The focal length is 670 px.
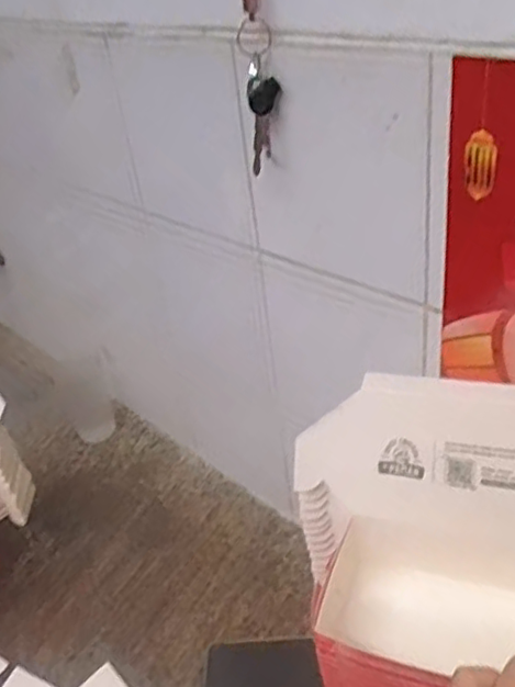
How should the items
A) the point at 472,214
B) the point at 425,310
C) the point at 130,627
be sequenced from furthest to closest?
the point at 130,627 > the point at 425,310 > the point at 472,214

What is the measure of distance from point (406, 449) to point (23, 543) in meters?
0.591

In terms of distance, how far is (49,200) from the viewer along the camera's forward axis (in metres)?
1.191

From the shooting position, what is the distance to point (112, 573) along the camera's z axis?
2.839 feet

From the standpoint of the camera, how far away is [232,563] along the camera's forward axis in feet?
2.823

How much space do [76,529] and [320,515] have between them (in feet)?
1.494

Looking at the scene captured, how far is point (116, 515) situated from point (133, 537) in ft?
0.157

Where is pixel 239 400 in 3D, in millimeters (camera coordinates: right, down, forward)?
(-27, 86, 1018)

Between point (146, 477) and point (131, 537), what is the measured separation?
0.108 metres

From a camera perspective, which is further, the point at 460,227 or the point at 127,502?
the point at 127,502

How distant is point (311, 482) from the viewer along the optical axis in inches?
23.16

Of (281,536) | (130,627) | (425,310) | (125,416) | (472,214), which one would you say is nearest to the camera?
(472,214)

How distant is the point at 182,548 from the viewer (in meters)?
0.888

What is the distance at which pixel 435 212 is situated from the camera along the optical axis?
1.690 ft

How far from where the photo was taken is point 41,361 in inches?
52.76

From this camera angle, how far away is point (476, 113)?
45.5 cm

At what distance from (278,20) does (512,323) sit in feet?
0.981

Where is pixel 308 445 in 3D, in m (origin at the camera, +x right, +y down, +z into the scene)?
(0.044, 0.089, 0.585)

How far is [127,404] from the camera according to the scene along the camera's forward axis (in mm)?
1137

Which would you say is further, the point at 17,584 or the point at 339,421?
the point at 17,584

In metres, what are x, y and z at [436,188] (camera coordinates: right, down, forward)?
(0.133, -0.115, 0.503)

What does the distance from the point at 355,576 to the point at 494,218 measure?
1.015 ft

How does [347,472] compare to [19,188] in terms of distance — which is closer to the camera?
[347,472]
